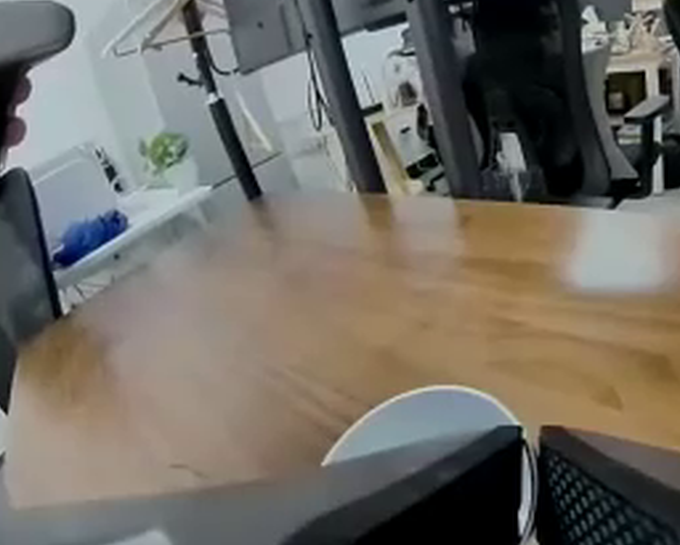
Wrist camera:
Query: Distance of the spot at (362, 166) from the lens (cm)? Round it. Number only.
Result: 68
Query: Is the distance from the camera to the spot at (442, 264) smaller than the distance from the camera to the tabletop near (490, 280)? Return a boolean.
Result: false
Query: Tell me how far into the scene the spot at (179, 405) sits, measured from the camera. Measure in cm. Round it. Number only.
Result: 38
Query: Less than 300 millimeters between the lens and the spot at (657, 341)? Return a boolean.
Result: true
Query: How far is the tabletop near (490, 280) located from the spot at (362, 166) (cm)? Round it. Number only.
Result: 40
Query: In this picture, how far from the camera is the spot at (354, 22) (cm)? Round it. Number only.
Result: 64
